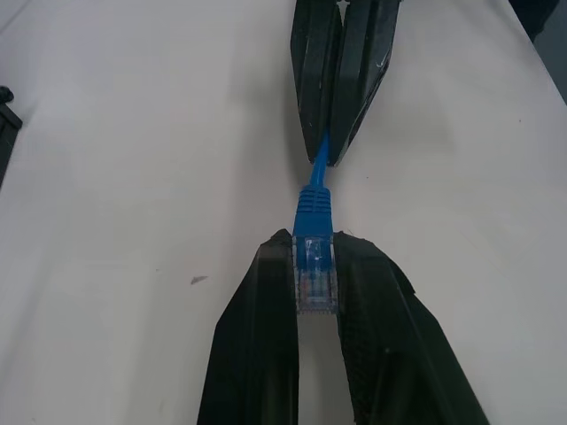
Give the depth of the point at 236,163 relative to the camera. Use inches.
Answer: 6.6 in from the camera.
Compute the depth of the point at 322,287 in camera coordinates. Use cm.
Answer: Around 8.8 cm.
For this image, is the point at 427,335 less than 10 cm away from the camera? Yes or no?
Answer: Yes.
